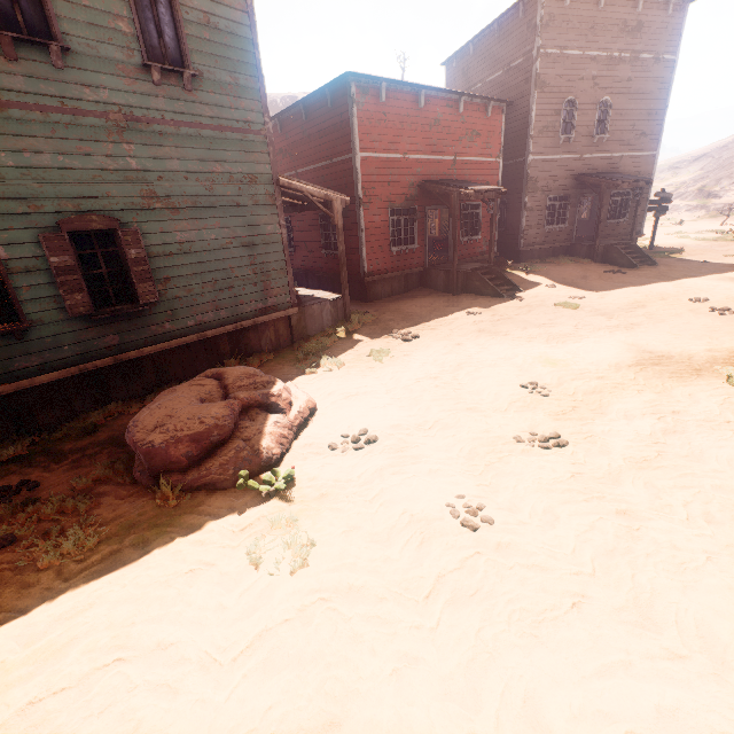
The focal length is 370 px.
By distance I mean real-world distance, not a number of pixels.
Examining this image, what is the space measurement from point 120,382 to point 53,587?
4958 millimetres

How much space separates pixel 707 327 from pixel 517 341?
4.46m

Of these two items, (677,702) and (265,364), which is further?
(265,364)

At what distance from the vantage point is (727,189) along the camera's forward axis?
4400cm

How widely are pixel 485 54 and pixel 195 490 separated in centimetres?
2374

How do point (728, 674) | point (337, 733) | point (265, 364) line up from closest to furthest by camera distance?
point (337, 733), point (728, 674), point (265, 364)

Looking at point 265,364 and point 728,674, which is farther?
point 265,364

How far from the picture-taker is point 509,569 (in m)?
3.07

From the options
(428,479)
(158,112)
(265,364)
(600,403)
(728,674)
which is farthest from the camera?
(265,364)

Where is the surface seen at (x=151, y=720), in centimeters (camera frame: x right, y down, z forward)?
(-125, 205, 213)

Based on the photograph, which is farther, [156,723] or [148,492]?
[148,492]

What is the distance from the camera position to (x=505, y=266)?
671 inches

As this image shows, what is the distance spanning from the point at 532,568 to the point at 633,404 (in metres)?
4.39

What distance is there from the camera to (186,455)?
14.9 ft

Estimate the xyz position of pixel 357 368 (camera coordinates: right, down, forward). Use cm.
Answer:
(-22, 4, 828)

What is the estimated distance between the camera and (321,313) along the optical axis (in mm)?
10586

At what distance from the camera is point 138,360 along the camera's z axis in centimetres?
746

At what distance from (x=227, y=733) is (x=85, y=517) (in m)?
3.11

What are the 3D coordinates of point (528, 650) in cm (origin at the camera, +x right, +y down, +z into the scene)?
(106, 186, 240)

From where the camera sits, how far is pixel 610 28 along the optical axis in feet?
53.1

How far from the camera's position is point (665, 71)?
57.9 ft

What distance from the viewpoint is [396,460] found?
501 centimetres

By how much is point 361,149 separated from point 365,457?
11005 mm
